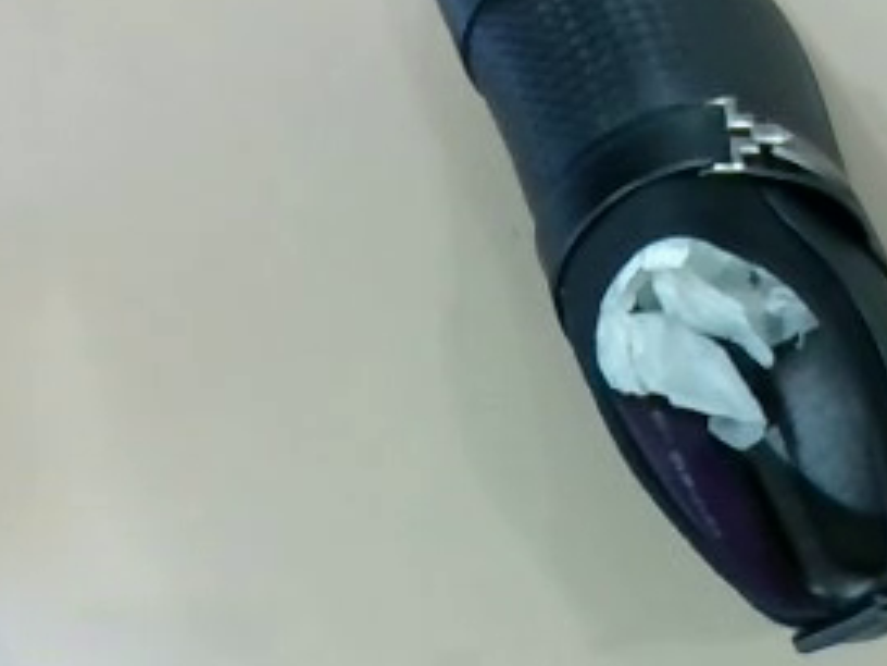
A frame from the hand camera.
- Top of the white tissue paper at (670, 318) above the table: 9cm.
